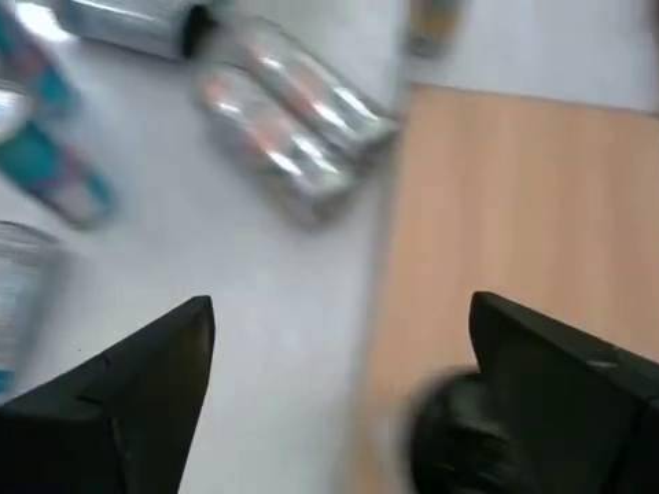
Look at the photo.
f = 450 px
**Which is nearer to us in this shot, the spot at x=419, y=449 or the spot at x=409, y=114?**
The spot at x=419, y=449

**Estimate the camera's range to the spot at x=297, y=303.**
35.7cm

**Between the spot at x=183, y=70 and the spot at x=442, y=28, how far is it?**
25.3cm

**How much further from the lens than the spot at x=622, y=140 is the spot at x=183, y=70?**
8.3cm

**Report the point-to-point distance between the spot at x=622, y=140 and the spot at x=419, y=449.**
32.8cm

**Please report the distance between the lens and the spot at x=571, y=400.**
7.5cm

**How far apart, point to point, are the spot at x=571, y=400 and the spot at x=297, y=303?**
29.0cm

